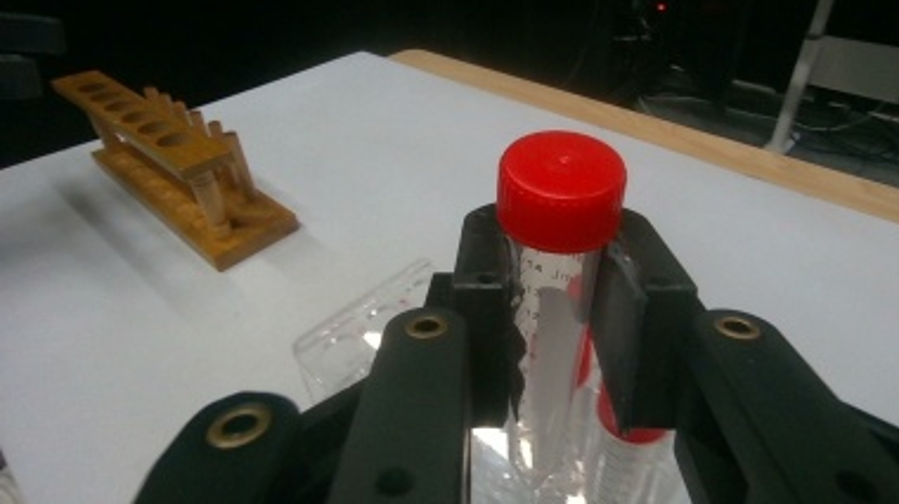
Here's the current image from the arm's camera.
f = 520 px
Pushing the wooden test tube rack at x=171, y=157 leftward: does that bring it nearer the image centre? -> no
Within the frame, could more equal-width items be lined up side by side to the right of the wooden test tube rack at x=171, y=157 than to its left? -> yes
